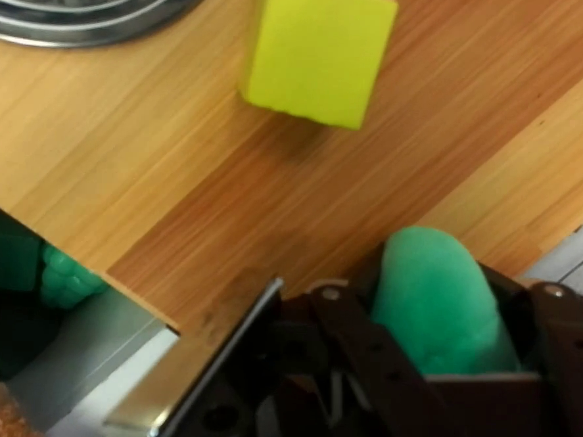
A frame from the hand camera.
From where the camera stands, is the spot at pixel x=121, y=372 or the spot at pixel x=572, y=129 closer?

the spot at pixel x=572, y=129

What distance separates the spot at pixel x=528, y=198 from the camera? No need to be exact.

16 centimeters

Any idea how far the spot at pixel x=528, y=198 is from the spot at pixel x=121, y=372? No need to be exact.

16 centimeters

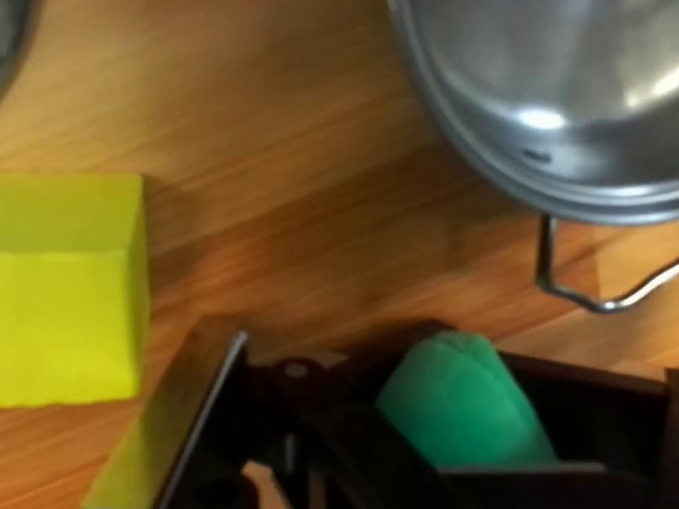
From where the camera stands, is the spot at pixel x=248, y=326 or the spot at pixel x=461, y=2 closer?

the spot at pixel x=461, y=2

What distance separates the spot at pixel x=229, y=63 from the camera? No need to be exact.

12 centimeters

Any idea how far the spot at pixel x=461, y=2 is from the spot at pixel x=248, y=326? No need to be exact.

9 centimeters

